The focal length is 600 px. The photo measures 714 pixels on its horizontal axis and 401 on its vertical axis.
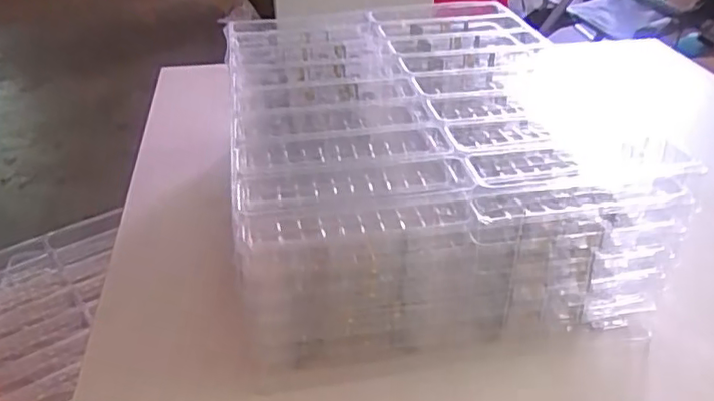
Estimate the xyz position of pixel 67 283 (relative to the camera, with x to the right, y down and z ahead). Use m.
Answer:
(-0.435, 0.125, 0.896)

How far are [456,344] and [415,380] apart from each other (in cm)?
4.9

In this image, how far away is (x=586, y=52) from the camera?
1.032m

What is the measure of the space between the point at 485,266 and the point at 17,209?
2.086 m

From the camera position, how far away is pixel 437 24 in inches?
28.43

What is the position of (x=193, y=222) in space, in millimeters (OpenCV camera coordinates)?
(-177, 24, 647)

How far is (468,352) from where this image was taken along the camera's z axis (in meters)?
0.493

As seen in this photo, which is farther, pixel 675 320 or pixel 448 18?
pixel 448 18

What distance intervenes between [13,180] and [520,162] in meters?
2.184

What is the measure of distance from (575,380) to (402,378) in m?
0.137

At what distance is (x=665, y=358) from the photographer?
49.2cm

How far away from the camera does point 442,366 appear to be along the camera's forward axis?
1.587ft

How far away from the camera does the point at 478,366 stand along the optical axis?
48.5cm

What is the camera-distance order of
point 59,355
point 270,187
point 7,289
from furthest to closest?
point 7,289, point 59,355, point 270,187

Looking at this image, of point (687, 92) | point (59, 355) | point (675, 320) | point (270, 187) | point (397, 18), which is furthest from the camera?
point (687, 92)

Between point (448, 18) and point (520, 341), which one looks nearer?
point (520, 341)

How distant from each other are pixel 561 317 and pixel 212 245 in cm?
34.3

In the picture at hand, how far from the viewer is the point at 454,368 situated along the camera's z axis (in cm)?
48.3

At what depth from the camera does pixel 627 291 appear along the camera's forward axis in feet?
1.608

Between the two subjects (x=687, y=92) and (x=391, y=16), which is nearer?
(x=391, y=16)

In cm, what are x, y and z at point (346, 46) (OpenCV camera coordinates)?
(-1.1, -16.7, 65.9)

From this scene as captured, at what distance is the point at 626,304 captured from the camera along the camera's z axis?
49.6 centimetres

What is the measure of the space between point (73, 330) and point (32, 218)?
4.767ft
